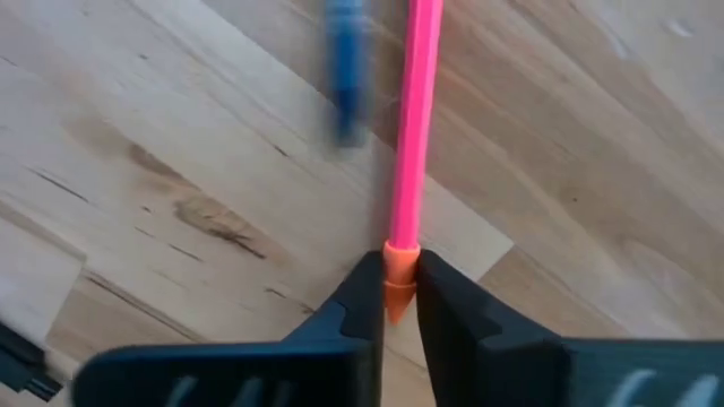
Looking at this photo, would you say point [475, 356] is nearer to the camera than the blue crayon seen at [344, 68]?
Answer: yes
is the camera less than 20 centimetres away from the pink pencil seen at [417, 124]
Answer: yes
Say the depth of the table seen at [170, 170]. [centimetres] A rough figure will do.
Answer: Close to 11 centimetres.
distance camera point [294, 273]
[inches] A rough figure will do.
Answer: I'd say 5 inches.
